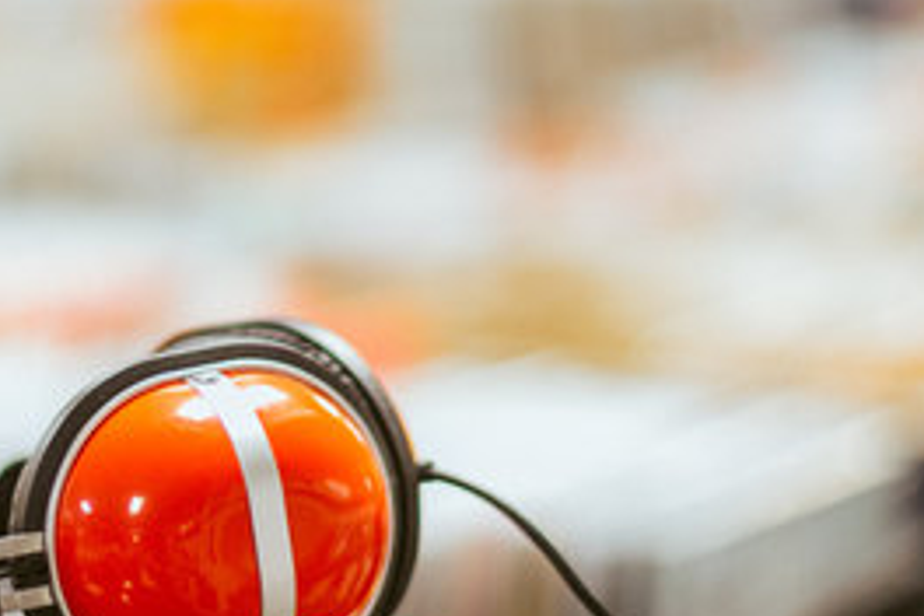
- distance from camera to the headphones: 59.0 centimeters.
